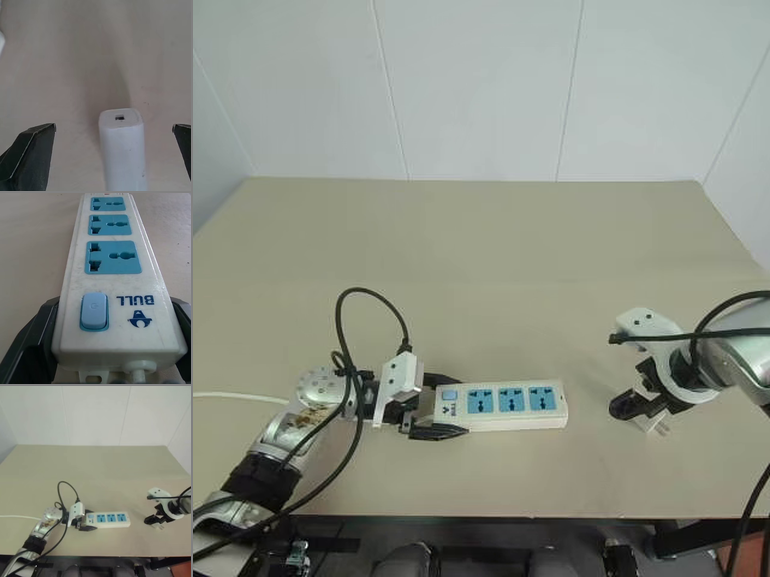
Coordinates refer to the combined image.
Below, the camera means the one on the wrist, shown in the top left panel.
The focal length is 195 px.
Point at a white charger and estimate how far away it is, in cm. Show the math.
Location: (123, 157)
Opposite edges: (102, 163), (144, 159)
Apparent span = sqrt((144 - 102)^2 + (163 - 159)^2) = 42 px
Physical span: about 2.3 cm
Depth = focal length * physical span / apparent span = 195 * 2.3 / 42 = 10.7 cm
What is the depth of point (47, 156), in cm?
9.0
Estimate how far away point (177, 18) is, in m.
0.117
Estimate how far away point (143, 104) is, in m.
0.131
